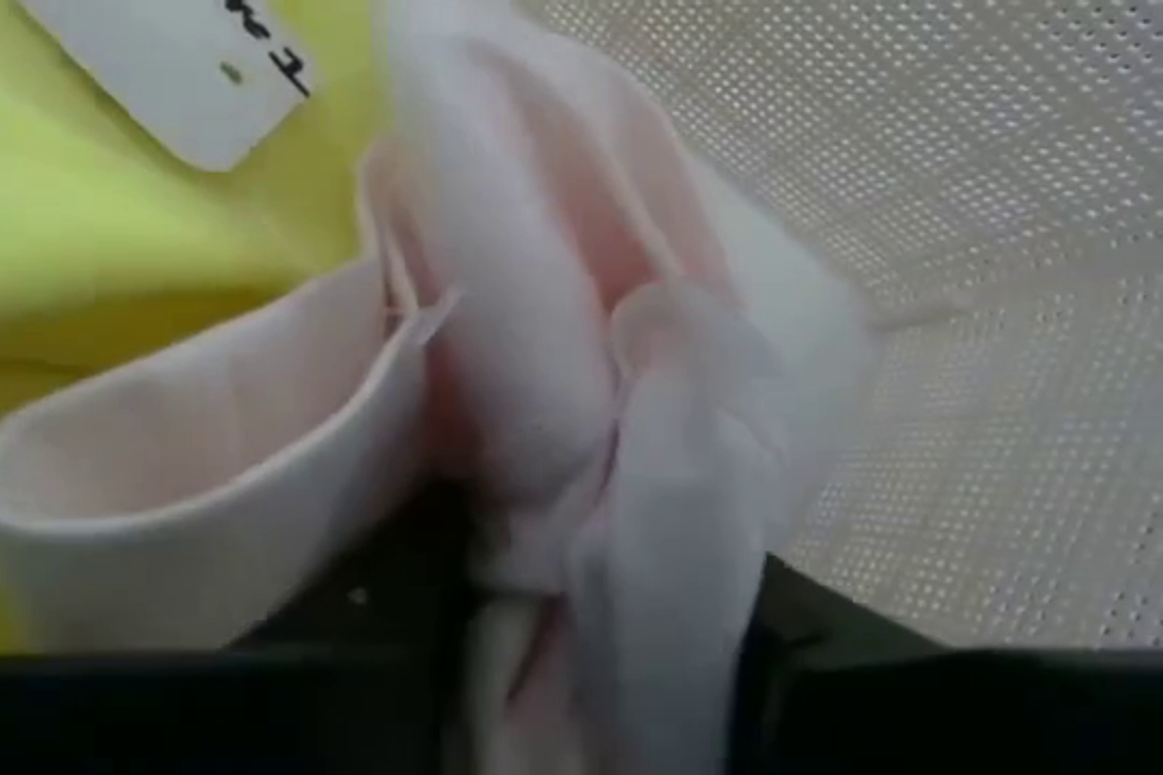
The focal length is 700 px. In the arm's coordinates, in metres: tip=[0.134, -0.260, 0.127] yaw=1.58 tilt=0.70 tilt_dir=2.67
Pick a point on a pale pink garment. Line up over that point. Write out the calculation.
Pale pink garment: pixel (582, 367)
Where the gripper would land: (553, 509)
Error right in the image ~ -0.008 m (measured in the arm's xy plane; from this camera angle, the point appears right of the landing spot)
Error up in the image ~ 0.016 m
Image right, in the arm's axes = (cos(yaw), sin(yaw)) = (cos(1.58), sin(1.58)) = (-0.009, 1.000)
Image up, in the arm's axes = (-sin(yaw), cos(yaw)) = (-1.000, -0.009)
Move = error right * image right + error up * image up = -0.008 * (-0.009, 1.000) + 0.016 * (-1.000, -0.009) = (-0.016, -0.008) m
Target = tip + move = (0.134, -0.260) + (-0.016, -0.008) = (0.118, -0.268) m
Distance to move = sqrt((-0.016)**2 + (-0.008)**2) = 0.018 m
Lined up already (within 0.02 m)? 0.018 < 0.02, so yes
